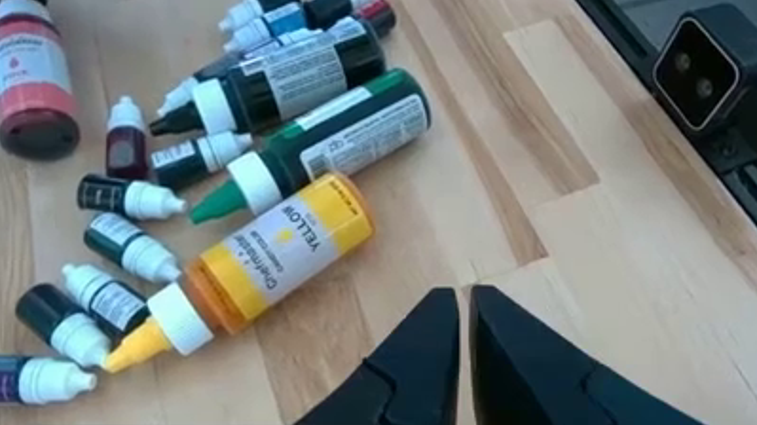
- In the unaltered camera image, is the red bottle near (126, 126) to the right or left of the gripper?
= left
- For a person standing opposite the camera and facing it, which side of the yellow bottle near (285, 245) is the red bottle near (126, 126) on from their point of view, right or left?
= right
